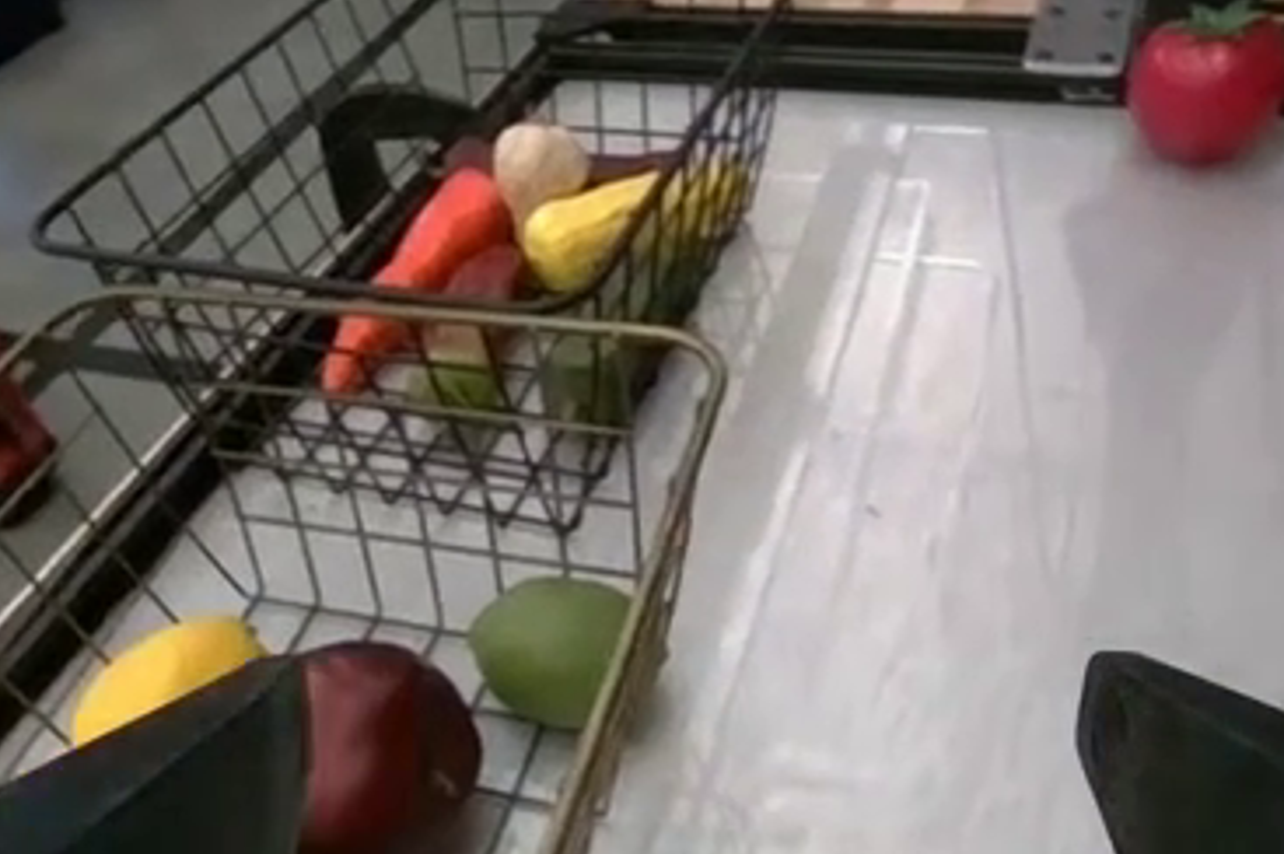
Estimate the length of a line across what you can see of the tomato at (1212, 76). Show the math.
Actual span ≈ 6.9 cm
Opposite edges: (1192, 16), (1239, 156)
Apparent span = √((1239 - 1192)² + (156 - 16)²) = 148 px
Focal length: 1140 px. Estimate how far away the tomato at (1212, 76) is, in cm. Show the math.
Depth = focal length × actual span / apparent span = 1140 × 6.9 / 148 = 53.1 cm
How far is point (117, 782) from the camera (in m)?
0.08
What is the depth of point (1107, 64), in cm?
60.3
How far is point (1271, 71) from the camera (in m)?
0.52
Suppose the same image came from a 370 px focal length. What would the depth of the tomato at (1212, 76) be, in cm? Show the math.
Depth = focal length × actual span / apparent span = 370 × 6.9 / 148 = 17.2 cm
